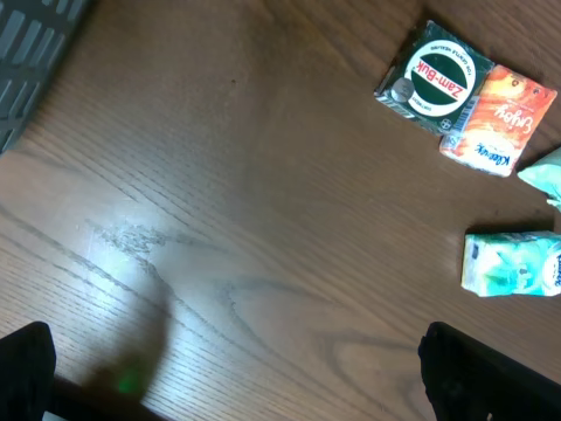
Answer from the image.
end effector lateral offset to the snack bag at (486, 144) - right 0.198 metres
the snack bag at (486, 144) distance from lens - 0.294 metres
